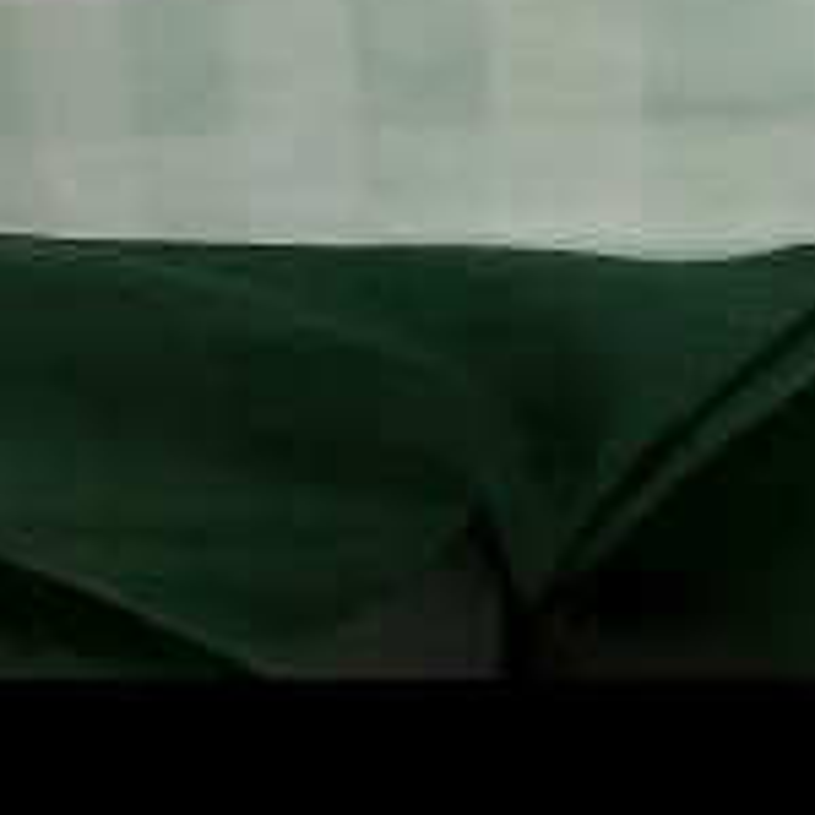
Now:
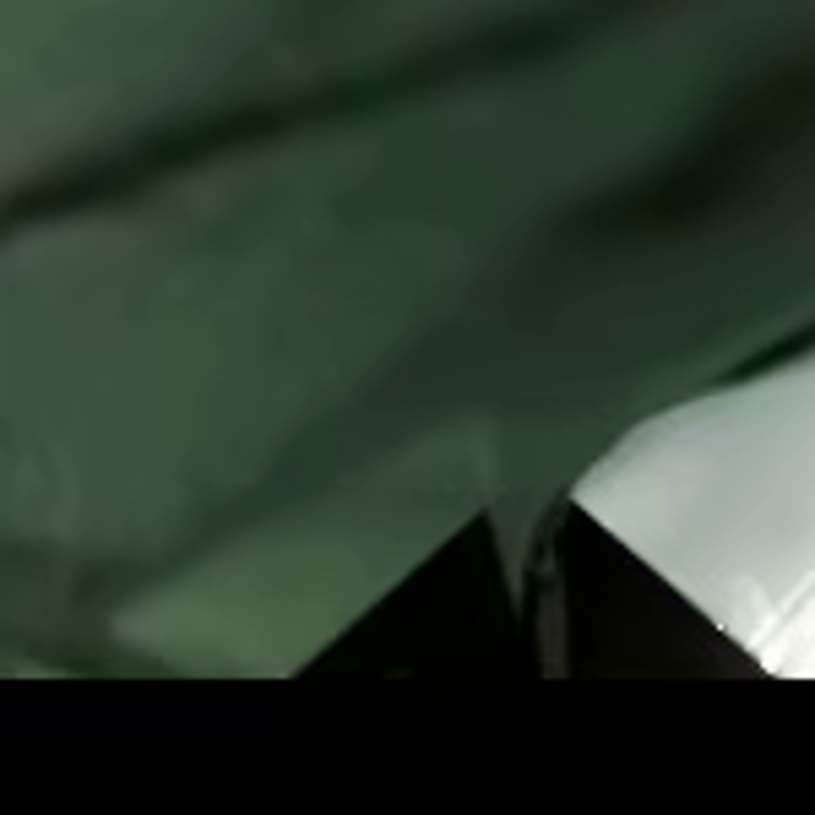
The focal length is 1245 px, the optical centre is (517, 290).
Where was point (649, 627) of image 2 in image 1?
on the gripper
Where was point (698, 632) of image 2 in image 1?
on the gripper
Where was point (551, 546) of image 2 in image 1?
on the gripper
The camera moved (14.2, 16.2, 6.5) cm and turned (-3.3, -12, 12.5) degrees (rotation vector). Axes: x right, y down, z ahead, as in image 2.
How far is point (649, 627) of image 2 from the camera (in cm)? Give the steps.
Same point in image 1: it moves with the camera, so can't triangulate
Estimated depth ≈ 14.3 cm
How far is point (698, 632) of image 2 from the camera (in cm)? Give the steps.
Same point in image 1: it moves with the camera, so can't triangulate
Estimated depth ≈ 14.3 cm
